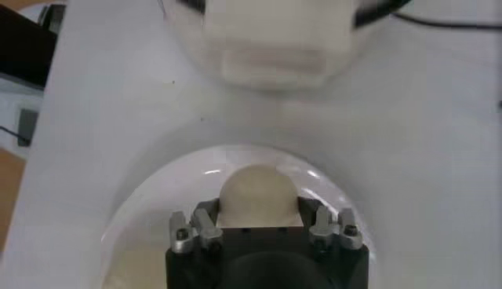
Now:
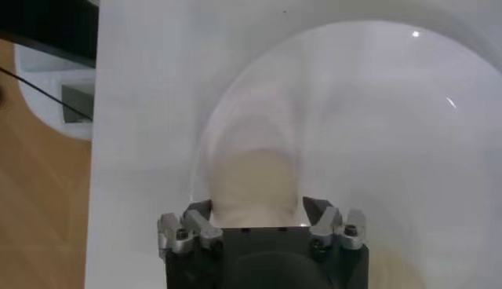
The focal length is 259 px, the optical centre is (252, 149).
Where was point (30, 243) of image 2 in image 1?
out of view
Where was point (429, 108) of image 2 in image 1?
hidden
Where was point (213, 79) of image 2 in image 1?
[133, 169]
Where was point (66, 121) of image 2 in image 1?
[18, 146]
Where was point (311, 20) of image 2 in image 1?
[222, 130]
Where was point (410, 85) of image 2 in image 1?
hidden
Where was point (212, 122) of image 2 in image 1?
[120, 212]
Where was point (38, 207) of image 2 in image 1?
out of view
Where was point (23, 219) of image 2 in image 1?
out of view
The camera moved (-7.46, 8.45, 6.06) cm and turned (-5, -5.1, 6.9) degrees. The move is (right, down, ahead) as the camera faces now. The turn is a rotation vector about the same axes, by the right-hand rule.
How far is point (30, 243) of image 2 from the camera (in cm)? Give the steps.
Match in image 1: out of view, so can't triangulate
Estimated depth ≈ 106.3 cm
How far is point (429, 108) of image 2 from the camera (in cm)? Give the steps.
Match in image 1: hidden, so can't triangulate
Estimated depth ≈ 24.7 cm
